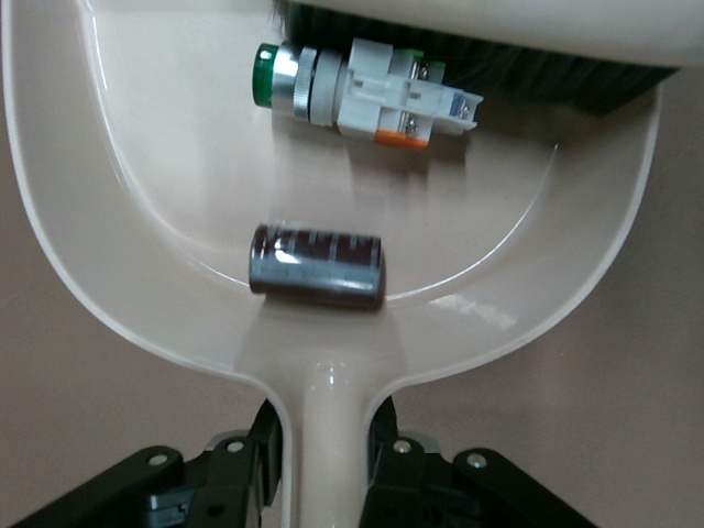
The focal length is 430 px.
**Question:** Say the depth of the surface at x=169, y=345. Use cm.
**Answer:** About 14.3 cm.

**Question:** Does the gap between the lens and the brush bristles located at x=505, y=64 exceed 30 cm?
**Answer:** no

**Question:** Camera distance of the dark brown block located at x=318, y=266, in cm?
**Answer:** Around 17.7 cm.

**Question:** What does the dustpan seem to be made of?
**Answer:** Glossy, light-coloured plastic

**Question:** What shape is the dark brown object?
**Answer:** A short cylinder

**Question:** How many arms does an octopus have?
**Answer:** An octopus has eight arms.

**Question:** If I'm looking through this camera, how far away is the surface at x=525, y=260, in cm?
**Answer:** About 17.4 cm.

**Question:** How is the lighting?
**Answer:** The lighting is rather dim, with a few bright reflections on glossy surfaces.

